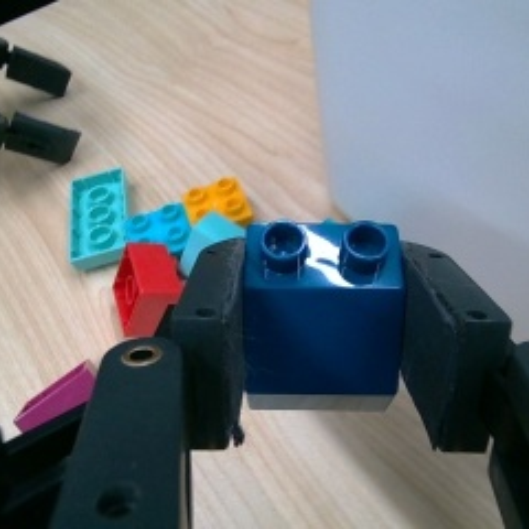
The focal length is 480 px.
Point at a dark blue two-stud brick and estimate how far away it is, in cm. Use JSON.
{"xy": [320, 303], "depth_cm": 9.5}
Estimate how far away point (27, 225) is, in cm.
28.4
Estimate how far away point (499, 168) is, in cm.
13.7
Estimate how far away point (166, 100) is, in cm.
34.5
